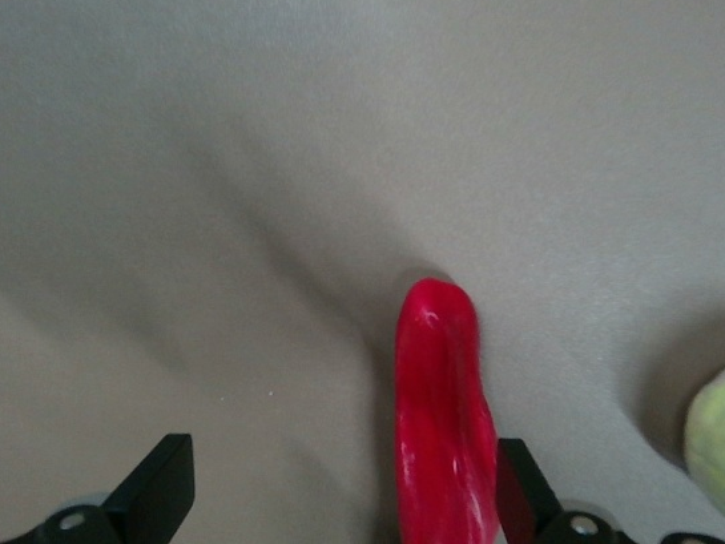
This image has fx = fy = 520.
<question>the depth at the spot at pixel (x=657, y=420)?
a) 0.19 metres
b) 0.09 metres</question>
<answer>a)</answer>
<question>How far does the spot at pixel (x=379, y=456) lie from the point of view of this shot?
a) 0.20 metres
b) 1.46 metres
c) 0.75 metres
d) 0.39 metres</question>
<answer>a)</answer>
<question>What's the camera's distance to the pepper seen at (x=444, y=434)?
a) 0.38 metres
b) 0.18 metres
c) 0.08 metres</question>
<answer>b)</answer>
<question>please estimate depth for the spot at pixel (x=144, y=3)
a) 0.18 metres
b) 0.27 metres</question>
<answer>a)</answer>
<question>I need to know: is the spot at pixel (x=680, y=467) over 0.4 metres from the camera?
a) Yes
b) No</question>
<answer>b)</answer>
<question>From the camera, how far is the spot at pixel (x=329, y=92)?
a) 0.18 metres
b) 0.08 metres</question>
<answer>a)</answer>
